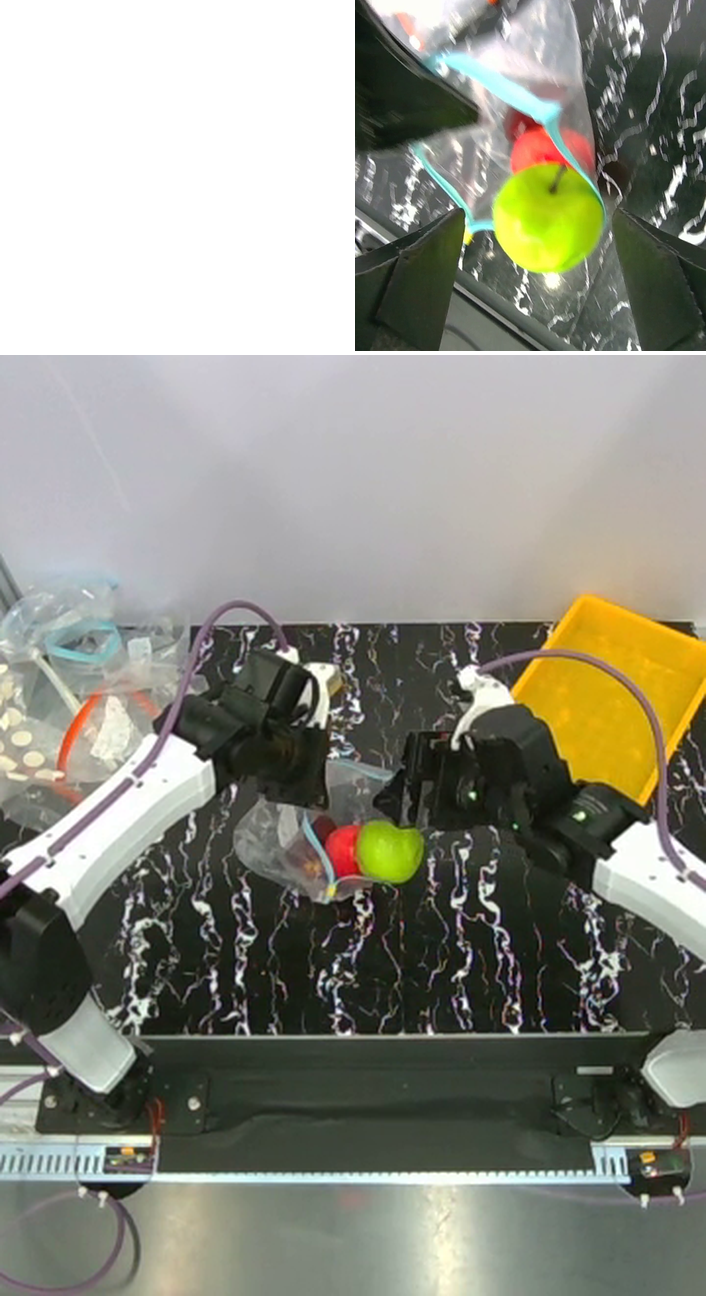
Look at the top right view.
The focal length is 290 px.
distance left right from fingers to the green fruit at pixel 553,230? 0.9 cm right.
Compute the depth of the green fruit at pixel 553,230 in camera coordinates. 17.9 cm.
